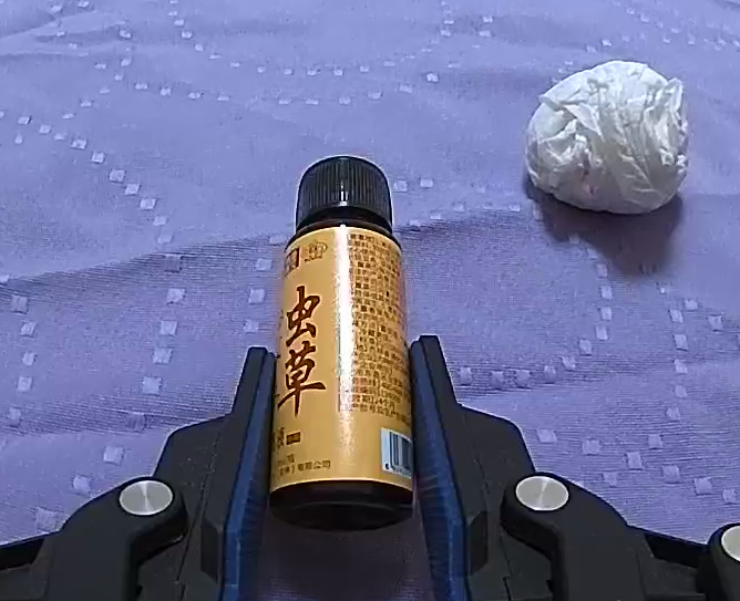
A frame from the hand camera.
How far away does the orange bottle @ (342, 374) sit from the point where this was shot, in centimeters? Number only. 10.8
Need the closer of the spot at pixel (285, 487) and the spot at pixel (545, 179) to the camera. spot at pixel (285, 487)
Depth reading at the crumpled white tissue @ (608, 141), in centimeters? Number only. 15.5
What's the distance between the spot at pixel (177, 45) and the crumpled white tissue @ (608, 141), in centimeters? Number only. 13.9
